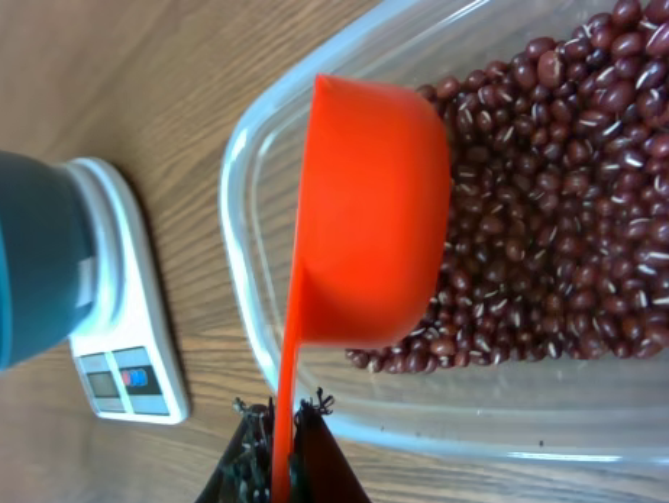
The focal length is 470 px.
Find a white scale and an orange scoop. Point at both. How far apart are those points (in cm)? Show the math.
White scale: at (119, 339), depth ~ 36.7 cm
Orange scoop: at (374, 193), depth ~ 10.0 cm
Gap in the image plane ~ 17.2 cm
Depth gap = 36.7 - 10.0 = 26.7 cm
Distance = sqrt(gap in the image plane**2 + depth gap**2) = sqrt(17.2**2 + 26.7**2) = 31.8 cm
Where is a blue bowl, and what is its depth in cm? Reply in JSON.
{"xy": [19, 252], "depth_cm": 28.4}
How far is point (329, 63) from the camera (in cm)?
13.6
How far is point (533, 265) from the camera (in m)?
0.145
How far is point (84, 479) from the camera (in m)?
0.528
